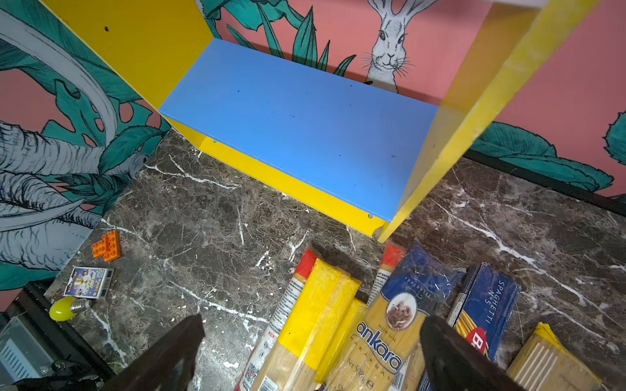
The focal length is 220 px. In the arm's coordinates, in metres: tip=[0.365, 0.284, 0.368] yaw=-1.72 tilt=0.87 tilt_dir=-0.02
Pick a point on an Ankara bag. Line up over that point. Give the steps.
Ankara bag: at (390, 331)
Going straight down, the gripper lands at: (336, 307)
Error right in the picture ≈ 0.080 m
Error up in the picture ≈ -0.030 m
Picture right, in the arm's axes = (cos(yaw), sin(yaw)) = (cos(-1.72), sin(-1.72)) = (-0.149, -0.989)
Picture up, in the arm's axes = (-sin(yaw), cos(yaw)) = (0.989, -0.149)
Move = error right · picture right + error up · picture up = 0.080 · (-0.149, -0.989) + (-0.030) · (0.989, -0.149) = (-0.042, -0.075) m
Goal = tip + move = (0.365, 0.284) + (-0.042, -0.075) = (0.323, 0.209) m
Distance to move = √((-0.042)² + (-0.075)²) = 0.086 m
Already lined up (within 0.02 m)? 0.086 ≥ 0.02, so no
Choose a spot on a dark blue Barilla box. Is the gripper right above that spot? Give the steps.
Dark blue Barilla box: at (484, 305)
Going straight down, the gripper lands at: (336, 307)
Error right in the picture ≈ 0.236 m
Error up in the picture ≈ 0.001 m
Picture right, in the arm's axes = (cos(yaw), sin(yaw)) = (cos(-1.72), sin(-1.72)) = (-0.149, -0.989)
Picture up, in the arm's axes = (-sin(yaw), cos(yaw)) = (0.989, -0.149)
Move = error right · picture right + error up · picture up = 0.236 · (-0.149, -0.989) + 0.001 · (0.989, -0.149) = (-0.034, -0.234) m
Goal = tip + move = (0.365, 0.284) + (-0.034, -0.234) = (0.331, 0.050) m
Distance to move = √((-0.034)² + (-0.234)²) = 0.236 m
Lined up (within 0.02 m)? 0.236 ≥ 0.02, so no
